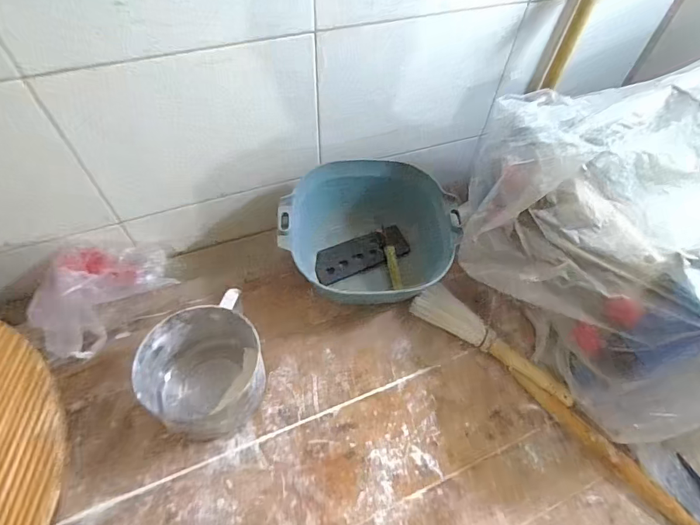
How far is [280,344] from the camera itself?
0.619m

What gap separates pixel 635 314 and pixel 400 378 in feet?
0.986

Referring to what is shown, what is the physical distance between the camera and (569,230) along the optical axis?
492mm

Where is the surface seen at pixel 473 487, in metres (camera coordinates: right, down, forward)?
(0.152, 0.278, 0.522)

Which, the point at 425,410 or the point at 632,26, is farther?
the point at 632,26

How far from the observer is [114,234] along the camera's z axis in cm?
68.6

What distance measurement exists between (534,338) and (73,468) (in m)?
0.631

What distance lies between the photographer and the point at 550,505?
514mm

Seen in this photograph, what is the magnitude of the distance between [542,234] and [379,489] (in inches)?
14.67

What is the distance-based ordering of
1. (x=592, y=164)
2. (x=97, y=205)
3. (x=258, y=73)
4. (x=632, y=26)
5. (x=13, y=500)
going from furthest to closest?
(x=632, y=26) > (x=97, y=205) > (x=258, y=73) > (x=592, y=164) > (x=13, y=500)

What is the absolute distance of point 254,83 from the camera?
0.580 meters

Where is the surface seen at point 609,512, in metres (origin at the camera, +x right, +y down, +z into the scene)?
(0.317, 0.305, 0.512)

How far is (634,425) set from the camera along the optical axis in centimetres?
53.1

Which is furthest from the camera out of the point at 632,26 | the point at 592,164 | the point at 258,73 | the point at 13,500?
the point at 632,26

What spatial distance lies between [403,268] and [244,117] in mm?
341

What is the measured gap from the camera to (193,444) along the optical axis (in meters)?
0.540

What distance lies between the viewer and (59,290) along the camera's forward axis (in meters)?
0.626

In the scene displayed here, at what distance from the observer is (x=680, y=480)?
0.523 meters

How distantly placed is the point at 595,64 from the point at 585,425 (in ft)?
2.438

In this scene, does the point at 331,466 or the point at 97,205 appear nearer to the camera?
the point at 331,466

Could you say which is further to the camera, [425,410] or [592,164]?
[425,410]

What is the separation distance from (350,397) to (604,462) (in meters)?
0.333

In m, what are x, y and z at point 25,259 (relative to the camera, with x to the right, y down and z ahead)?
(-0.572, -0.005, 0.763)
